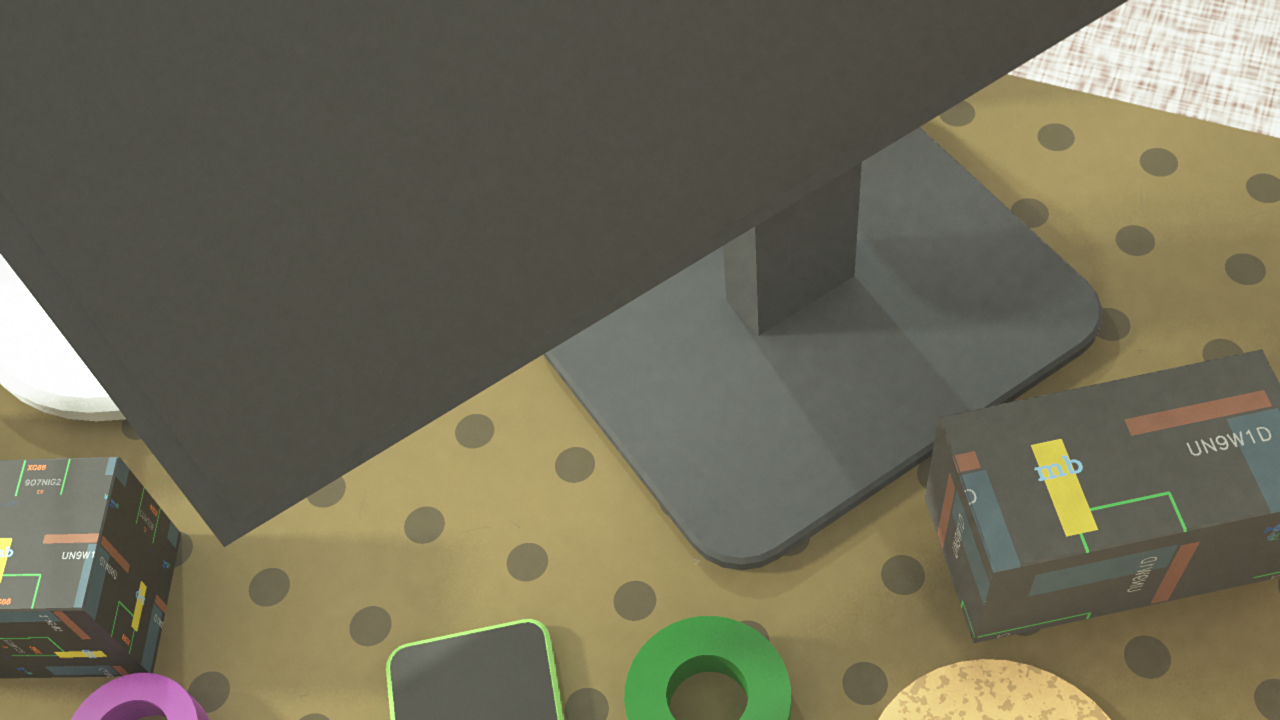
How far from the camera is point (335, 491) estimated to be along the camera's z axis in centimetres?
65.2

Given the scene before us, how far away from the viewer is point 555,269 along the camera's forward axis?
51.9 cm

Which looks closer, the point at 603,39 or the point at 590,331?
the point at 603,39

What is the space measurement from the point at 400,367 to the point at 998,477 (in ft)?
0.739

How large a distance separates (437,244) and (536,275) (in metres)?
0.053

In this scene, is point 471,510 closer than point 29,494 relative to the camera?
No

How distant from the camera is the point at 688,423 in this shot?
25.35 inches

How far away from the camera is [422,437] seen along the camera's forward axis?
66.3 cm

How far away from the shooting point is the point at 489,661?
595mm

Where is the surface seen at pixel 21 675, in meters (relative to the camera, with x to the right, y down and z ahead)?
(-0.259, 0.132, 0.613)

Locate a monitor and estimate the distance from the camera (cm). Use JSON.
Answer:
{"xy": [517, 207], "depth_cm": 48.2}

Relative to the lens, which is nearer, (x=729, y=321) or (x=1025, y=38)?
(x=1025, y=38)

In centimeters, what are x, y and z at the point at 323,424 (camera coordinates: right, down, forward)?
(-10.9, 2.2, 50.4)

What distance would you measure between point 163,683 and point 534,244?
24.7 cm

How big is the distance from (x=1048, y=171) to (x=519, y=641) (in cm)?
34.3

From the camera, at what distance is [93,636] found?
1.886 feet

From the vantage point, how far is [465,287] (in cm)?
49.6

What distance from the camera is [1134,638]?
58.5 cm
